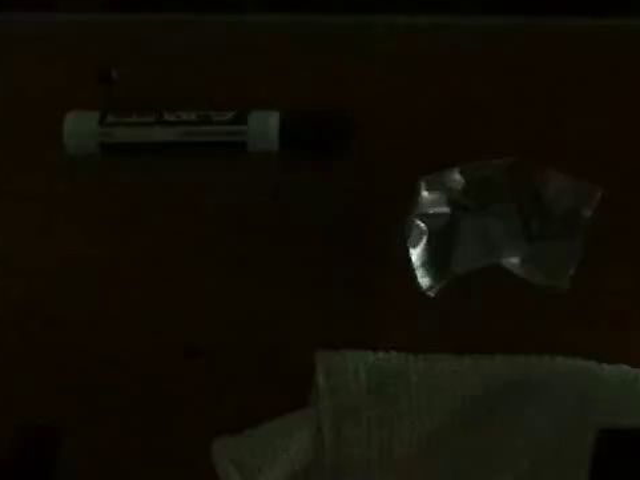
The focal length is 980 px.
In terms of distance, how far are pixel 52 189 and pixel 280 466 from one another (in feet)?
0.552

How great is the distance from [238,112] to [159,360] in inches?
4.87

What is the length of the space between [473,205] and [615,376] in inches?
3.76

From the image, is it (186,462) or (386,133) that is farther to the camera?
(186,462)

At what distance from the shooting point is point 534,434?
444 millimetres

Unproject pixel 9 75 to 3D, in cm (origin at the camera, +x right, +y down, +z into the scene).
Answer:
(-13.7, -7.4, 42.5)

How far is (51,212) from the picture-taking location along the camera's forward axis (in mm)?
439

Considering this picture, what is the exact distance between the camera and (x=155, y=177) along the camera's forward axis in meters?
0.432

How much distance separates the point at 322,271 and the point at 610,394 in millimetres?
131

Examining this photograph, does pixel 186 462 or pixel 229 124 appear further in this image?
pixel 186 462

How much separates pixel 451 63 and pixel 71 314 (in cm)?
20.2

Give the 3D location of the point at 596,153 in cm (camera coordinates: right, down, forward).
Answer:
(10.7, -3.3, 41.6)

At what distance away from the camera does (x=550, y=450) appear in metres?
0.444

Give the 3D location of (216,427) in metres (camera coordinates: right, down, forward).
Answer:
(-0.049, 0.090, 0.462)

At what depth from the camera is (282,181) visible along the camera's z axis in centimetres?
42.8

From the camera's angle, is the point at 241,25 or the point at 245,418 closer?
the point at 241,25

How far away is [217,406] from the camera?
0.459 metres

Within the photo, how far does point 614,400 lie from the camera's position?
1.440 ft

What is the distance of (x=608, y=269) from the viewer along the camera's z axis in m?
0.428

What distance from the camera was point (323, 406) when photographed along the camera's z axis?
1.478ft

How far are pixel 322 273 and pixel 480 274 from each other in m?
0.066
